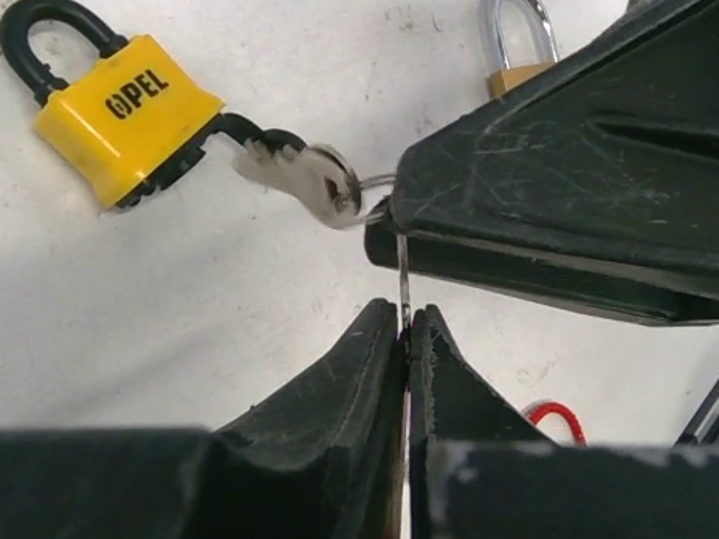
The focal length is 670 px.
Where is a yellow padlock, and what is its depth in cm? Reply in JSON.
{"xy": [126, 121], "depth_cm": 20.0}
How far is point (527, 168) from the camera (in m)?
0.11
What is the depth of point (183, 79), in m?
0.22
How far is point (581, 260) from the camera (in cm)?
10.8
